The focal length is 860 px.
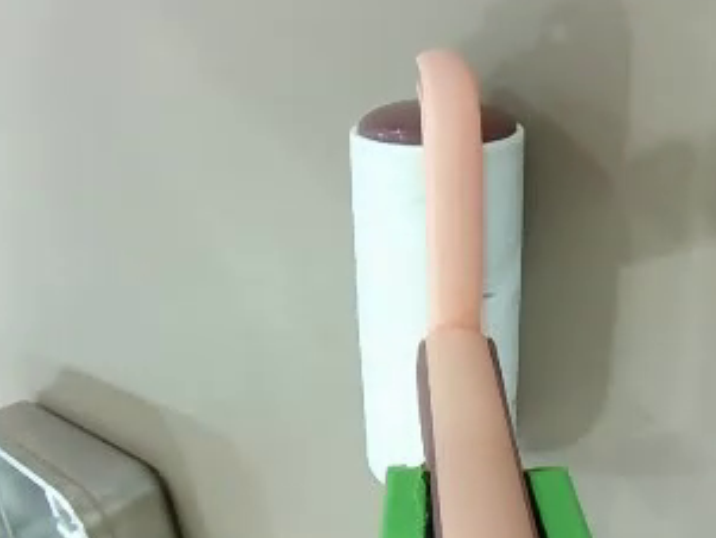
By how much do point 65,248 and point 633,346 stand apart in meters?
0.321

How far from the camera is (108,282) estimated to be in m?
0.427

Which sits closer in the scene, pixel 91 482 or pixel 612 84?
pixel 612 84

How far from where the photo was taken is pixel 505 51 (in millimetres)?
237

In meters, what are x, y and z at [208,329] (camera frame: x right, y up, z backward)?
(-0.066, -0.026, -0.377)

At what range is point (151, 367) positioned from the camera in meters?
0.422

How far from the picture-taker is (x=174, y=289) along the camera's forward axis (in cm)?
38.7

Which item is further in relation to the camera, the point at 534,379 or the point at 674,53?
the point at 534,379

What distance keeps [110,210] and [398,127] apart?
239 millimetres

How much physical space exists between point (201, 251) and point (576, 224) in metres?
0.180

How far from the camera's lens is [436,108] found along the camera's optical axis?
0.179m

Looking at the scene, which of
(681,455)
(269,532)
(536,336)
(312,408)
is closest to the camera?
(681,455)

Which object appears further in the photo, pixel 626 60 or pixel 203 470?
pixel 203 470

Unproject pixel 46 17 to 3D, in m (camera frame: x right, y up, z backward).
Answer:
(-0.159, 0.124, -0.404)

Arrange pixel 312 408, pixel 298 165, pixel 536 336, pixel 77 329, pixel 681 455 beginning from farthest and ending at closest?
pixel 77 329 > pixel 312 408 > pixel 298 165 > pixel 536 336 > pixel 681 455

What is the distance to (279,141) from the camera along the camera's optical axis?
12.26 inches

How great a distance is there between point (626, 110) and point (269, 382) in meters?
0.198

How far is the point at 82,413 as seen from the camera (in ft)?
1.637

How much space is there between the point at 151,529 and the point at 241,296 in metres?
0.159

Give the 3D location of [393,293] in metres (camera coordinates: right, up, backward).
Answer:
(0.009, -0.006, -0.212)

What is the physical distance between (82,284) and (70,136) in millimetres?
80

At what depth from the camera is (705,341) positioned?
0.722 ft

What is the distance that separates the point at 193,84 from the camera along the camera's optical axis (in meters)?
0.337
